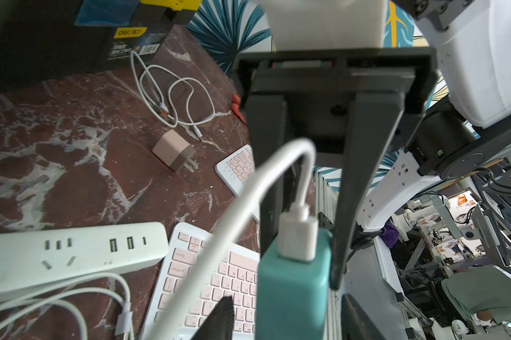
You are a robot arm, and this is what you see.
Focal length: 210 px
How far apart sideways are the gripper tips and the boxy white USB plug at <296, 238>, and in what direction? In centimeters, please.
Right by 0.4 centimeters.

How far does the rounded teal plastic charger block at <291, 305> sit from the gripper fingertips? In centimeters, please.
2.5 centimeters.

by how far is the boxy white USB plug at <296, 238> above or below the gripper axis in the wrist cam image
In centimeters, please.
Up by 3.8 centimeters.

